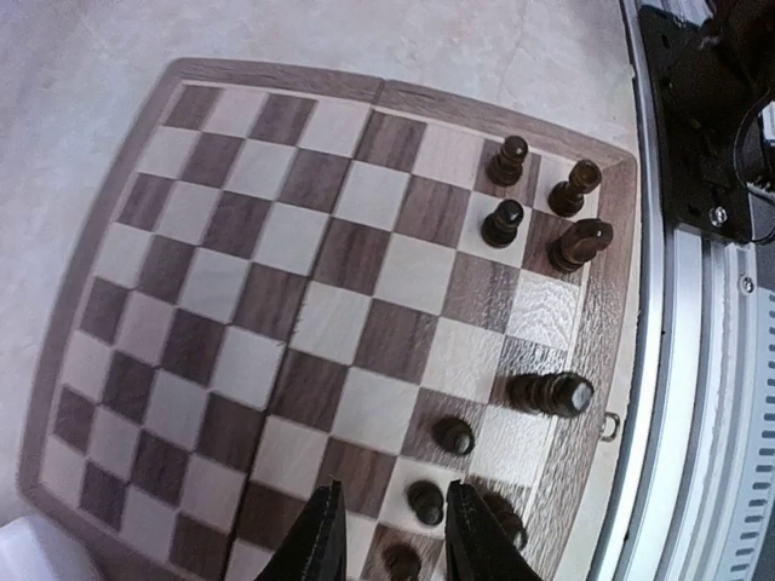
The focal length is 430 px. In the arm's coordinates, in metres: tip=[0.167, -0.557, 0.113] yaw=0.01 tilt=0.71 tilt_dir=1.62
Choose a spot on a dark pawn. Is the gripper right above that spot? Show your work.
Dark pawn: at (426, 501)
Going straight down, the gripper lands at: (399, 459)
Offset right in the picture ≈ 0.011 m
Offset up in the picture ≈ -0.018 m
Picture right, in the arm's axes = (cos(yaw), sin(yaw)) = (cos(0.01), sin(0.01)) = (1.000, 0.010)
Picture up, in the arm's axes = (-sin(yaw), cos(yaw)) = (-0.010, 1.000)
Move = offset right × picture right + offset up × picture up = 0.011 × (1.000, 0.010) + (-0.018) × (-0.010, 1.000) = (0.011, -0.018) m
Goal = tip + move = (0.167, -0.557) + (0.011, -0.018) = (0.178, -0.575) m
Length of the move = √(0.011² + (-0.018)²) = 0.021 m
Lined up (within 0.02 m)? 0.021 ≥ 0.02, so no
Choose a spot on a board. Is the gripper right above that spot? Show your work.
Board: at (242, 70)
Going straight down, the gripper lands at: (399, 459)
Offset right in the picture ≈ -0.084 m
Offset up in the picture ≈ 0.205 m
Picture right, in the arm's axes = (cos(yaw), sin(yaw)) = (cos(0.01), sin(0.01)) = (1.000, 0.010)
Picture up, in the arm's axes = (-sin(yaw), cos(yaw)) = (-0.010, 1.000)
Move = offset right × picture right + offset up × picture up = -0.084 × (1.000, 0.010) + 0.205 × (-0.010, 1.000) = (-0.086, 0.204) m
Goal = tip + move = (0.167, -0.557) + (-0.086, 0.204) = (0.081, -0.353) m
Length of the move = √((-0.086)² + 0.204²) = 0.221 m
Lined up (within 0.02 m)? 0.221 ≥ 0.02, so no
